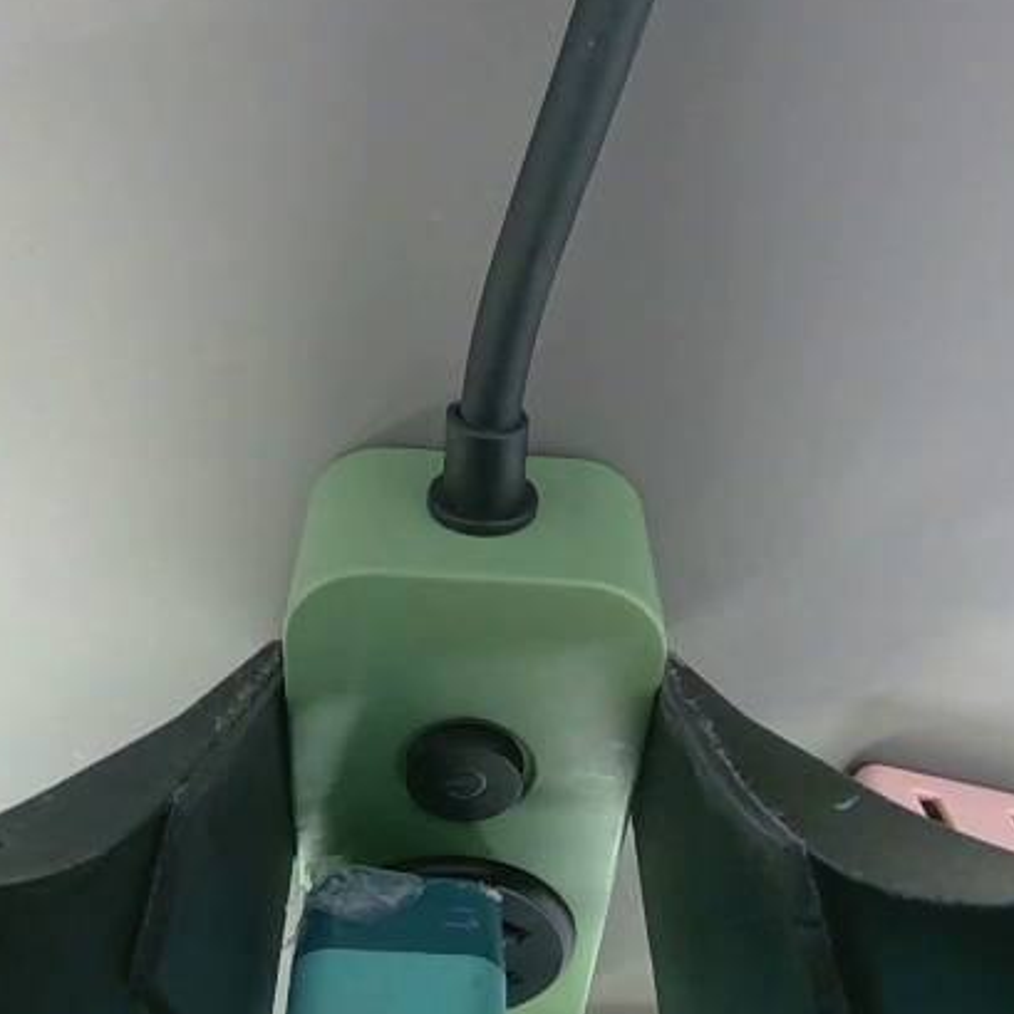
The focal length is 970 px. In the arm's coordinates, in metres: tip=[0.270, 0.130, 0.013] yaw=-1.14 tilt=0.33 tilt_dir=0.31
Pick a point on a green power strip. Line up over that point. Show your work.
Green power strip: pixel (531, 630)
Going straight down, the gripper lands at: (465, 664)
Offset right in the image ≈ 0.007 m
Offset up in the image ≈ 0.028 m
Image right, in the arm's axes = (cos(yaw), sin(yaw)) = (cos(-1.14), sin(-1.14)) = (0.418, -0.909)
Image up, in the arm's axes = (-sin(yaw), cos(yaw)) = (0.909, 0.418)
Move = offset right × image right + offset up × image up = 0.007 × (0.418, -0.909) + 0.028 × (0.909, 0.418) = (0.028, 0.005) m
New position = tip + move = (0.270, 0.130) + (0.028, 0.005) = (0.298, 0.135) m
Length of the move = √(0.028² + 0.005²) = 0.028 m
Already lined up (within 0.02 m)? 0.028 ≥ 0.02, so no
